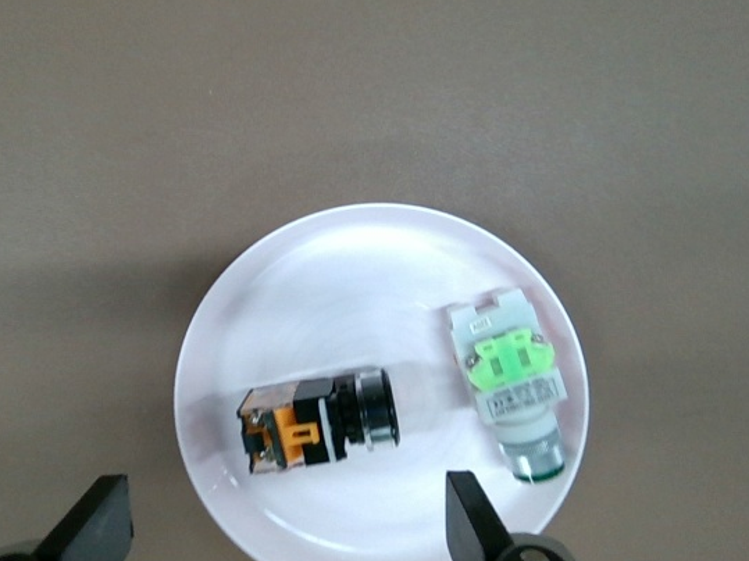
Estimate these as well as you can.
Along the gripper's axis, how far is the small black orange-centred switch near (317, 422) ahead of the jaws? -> 0.060 meters
